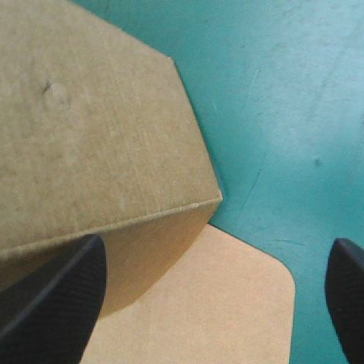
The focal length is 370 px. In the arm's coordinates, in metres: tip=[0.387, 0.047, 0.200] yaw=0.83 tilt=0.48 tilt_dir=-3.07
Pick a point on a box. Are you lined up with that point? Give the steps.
Box: at (70, 129)
Where the gripper would land: (283, 208)
Error right in the image ≈ -0.055 m
Error up in the image ≈ 0.043 m
Image right, in the arm's axes = (cos(yaw), sin(yaw)) = (cos(0.83), sin(0.83)) = (0.675, 0.738)
Image up, in the arm's axes = (-sin(yaw), cos(yaw)) = (-0.738, 0.675)
Move = error right · image right + error up · image up = -0.055 · (0.675, 0.738) + 0.043 · (-0.738, 0.675) = (-0.069, -0.012) m
Target = tip + move = (0.387, 0.047) + (-0.069, -0.012) = (0.318, 0.035) m
Distance to move = √((-0.069)² + (-0.012)²) = 0.070 m
Lined up (within 0.02 m)? 0.070 ≥ 0.02, so no
